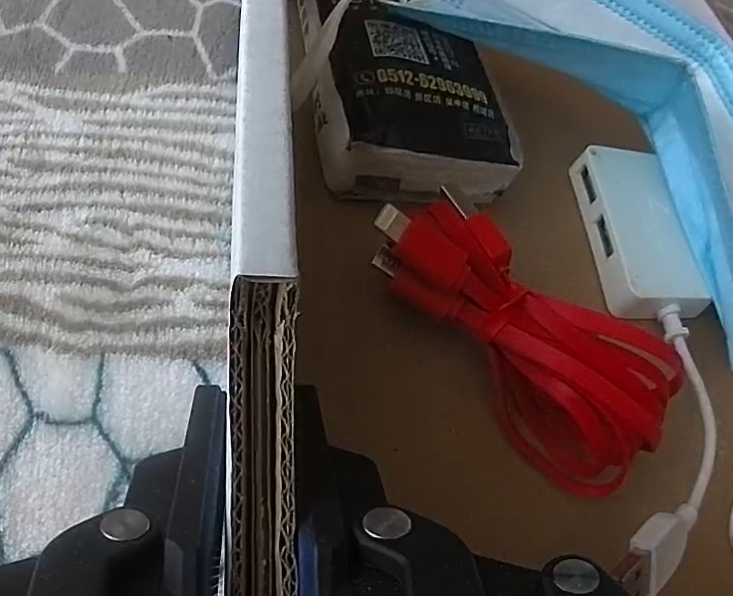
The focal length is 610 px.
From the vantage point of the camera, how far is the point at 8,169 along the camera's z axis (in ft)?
0.495

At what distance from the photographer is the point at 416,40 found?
0.549 feet

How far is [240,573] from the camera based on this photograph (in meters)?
0.075

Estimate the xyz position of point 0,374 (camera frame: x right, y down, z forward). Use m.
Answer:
(-0.086, 0.020, 0.128)

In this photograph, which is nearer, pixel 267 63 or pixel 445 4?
pixel 267 63

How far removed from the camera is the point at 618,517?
0.148 meters

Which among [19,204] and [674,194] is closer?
[19,204]

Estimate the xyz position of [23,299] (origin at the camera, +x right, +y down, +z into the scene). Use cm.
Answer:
(-8.5, 0.1, 13.7)

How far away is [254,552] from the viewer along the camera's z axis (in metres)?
0.077

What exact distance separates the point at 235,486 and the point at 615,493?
11.3 cm

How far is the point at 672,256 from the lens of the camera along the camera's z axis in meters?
0.172

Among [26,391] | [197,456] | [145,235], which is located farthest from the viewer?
[145,235]

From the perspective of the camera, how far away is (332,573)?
7.4 centimetres

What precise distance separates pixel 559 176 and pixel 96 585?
17.6 cm

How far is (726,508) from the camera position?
15.8 cm

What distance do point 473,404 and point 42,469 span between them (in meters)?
0.103

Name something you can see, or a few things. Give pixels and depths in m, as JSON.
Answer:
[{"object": "cardboard box", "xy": [458, 324], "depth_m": 0.142}, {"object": "blue face mask", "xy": [608, 25], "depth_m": 0.161}, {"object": "white USB hub", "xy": [637, 224], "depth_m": 0.173}, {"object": "black packet", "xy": [408, 85], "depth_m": 0.159}]

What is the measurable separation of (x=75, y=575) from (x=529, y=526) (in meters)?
0.110
